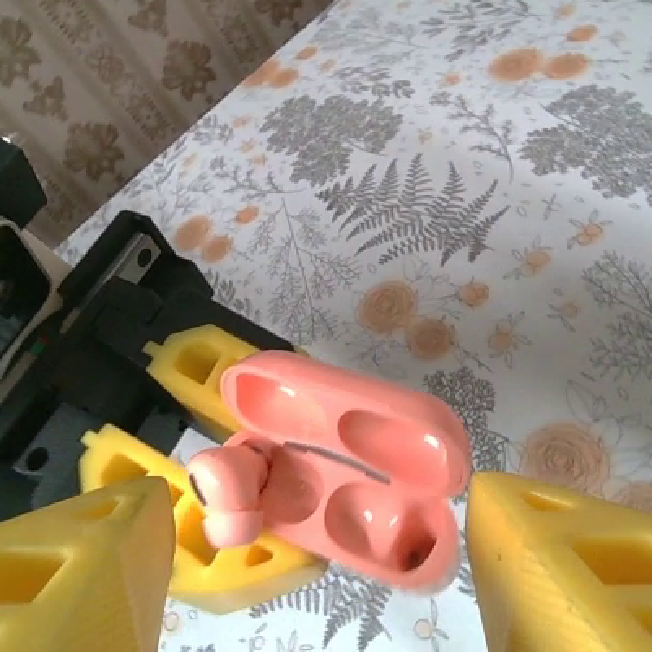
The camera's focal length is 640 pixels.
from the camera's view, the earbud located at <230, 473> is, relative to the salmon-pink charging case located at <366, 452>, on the left.
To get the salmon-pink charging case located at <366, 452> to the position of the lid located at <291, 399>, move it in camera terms 1.7 cm left, 1.1 cm up and 0.6 cm forward.
